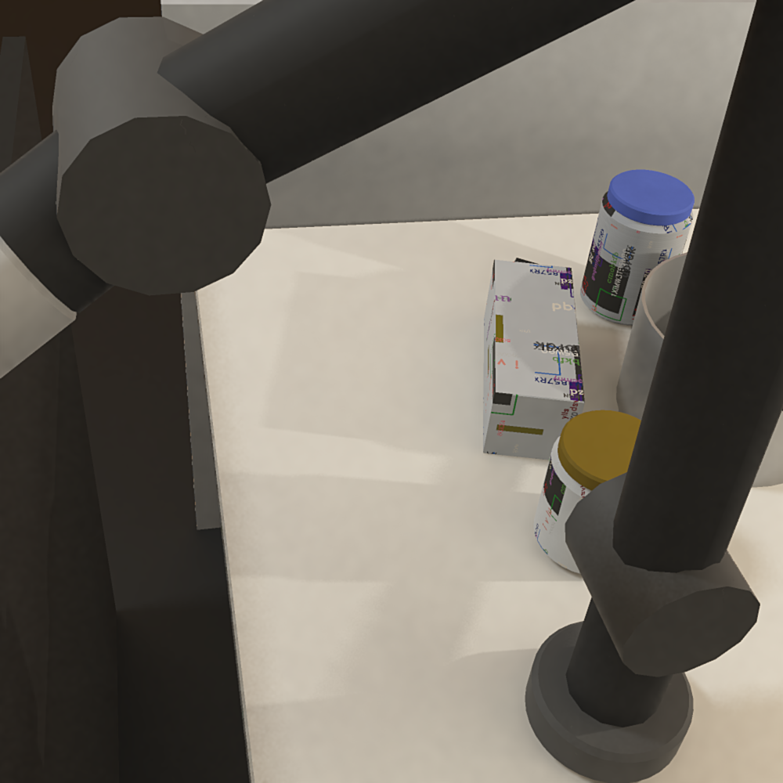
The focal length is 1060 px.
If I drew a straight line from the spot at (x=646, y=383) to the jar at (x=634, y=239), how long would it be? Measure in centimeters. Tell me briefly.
The estimated distance from the jar at (x=634, y=239) to the spot at (x=646, y=383) is 16.5 cm.

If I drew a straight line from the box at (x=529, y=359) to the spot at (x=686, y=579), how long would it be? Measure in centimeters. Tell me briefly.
The estimated distance from the spot at (x=686, y=579) to the box at (x=529, y=359) is 35.8 cm.

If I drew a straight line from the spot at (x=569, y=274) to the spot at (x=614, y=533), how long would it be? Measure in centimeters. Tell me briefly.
The estimated distance from the spot at (x=614, y=533) to the spot at (x=569, y=274) is 44.5 cm.

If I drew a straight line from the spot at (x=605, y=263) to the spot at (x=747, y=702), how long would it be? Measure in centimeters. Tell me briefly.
The estimated distance from the spot at (x=747, y=702) to the spot at (x=605, y=263) is 45.4 cm.

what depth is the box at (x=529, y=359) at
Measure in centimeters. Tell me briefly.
Seen from the camera, the box at (x=529, y=359) lies at a depth of 91.3 cm.

